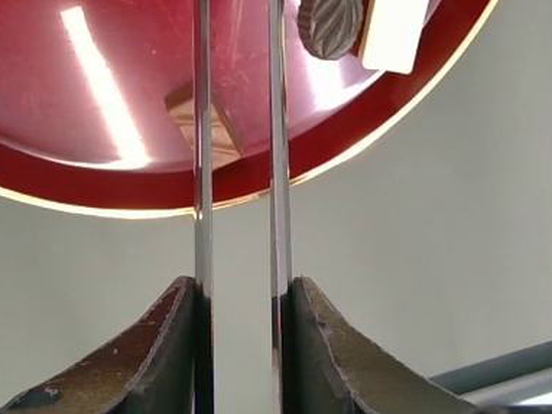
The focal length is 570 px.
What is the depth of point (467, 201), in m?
0.282
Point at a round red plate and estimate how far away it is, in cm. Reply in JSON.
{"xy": [15, 136], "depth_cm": 24.0}
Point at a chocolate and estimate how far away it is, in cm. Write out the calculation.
Pixel: (395, 20)
Endpoints: (366, 18), (423, 29)
Size in pixels = sqrt((423 - 366)^2 + (29 - 18)^2) = 58 px
Real size: about 2.3 cm
Depth = focal length * real size / size in pixels = 570 * 2.3 / 58 = 22.6 cm
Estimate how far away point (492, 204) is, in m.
0.284
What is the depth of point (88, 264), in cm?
27.5
